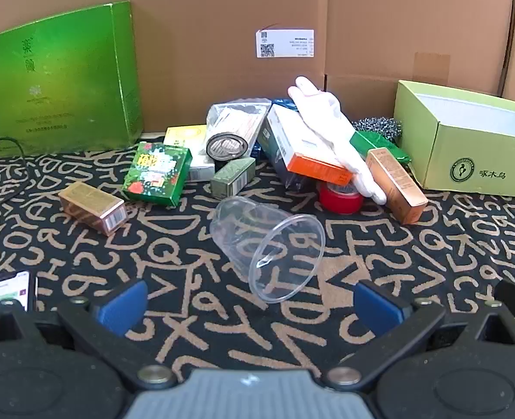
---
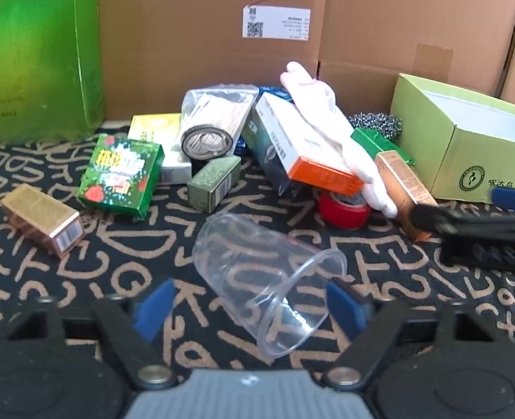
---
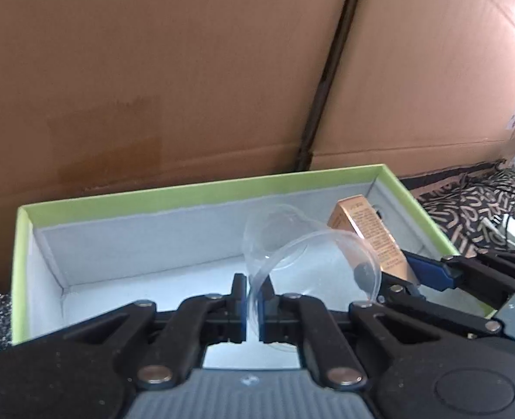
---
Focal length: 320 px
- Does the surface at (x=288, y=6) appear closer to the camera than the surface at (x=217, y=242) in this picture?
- Yes.
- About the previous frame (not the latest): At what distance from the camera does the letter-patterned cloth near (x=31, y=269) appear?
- Around 7.6 inches.
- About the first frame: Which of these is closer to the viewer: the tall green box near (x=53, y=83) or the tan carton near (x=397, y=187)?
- The tan carton.
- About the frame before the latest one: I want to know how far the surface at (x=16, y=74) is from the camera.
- Around 10.6 inches.
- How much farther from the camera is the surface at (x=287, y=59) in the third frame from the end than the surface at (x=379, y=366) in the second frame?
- 14.3 inches.
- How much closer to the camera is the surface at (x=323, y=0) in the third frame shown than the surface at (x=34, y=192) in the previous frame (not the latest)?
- 1.7 inches.
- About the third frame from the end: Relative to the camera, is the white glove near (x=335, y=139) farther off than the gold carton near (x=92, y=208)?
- Yes.
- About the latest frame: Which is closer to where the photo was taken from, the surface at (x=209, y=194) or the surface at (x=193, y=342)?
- The surface at (x=193, y=342).
